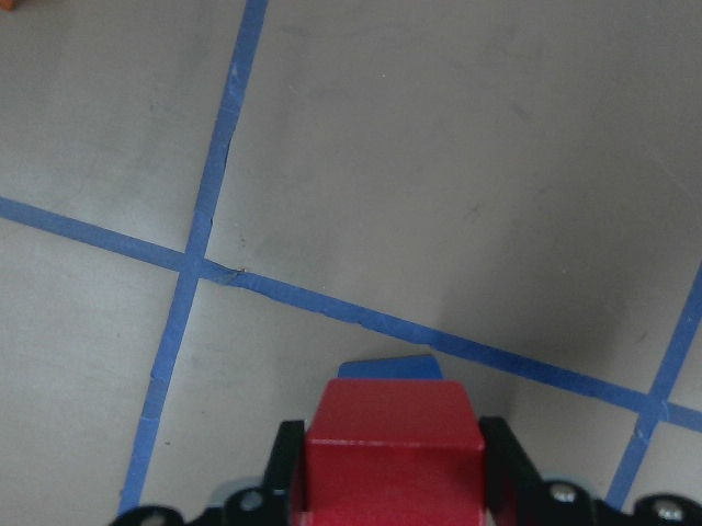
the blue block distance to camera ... 24.3 cm
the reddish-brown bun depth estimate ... no reddish-brown bun in this image
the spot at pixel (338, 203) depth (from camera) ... 24.3 cm
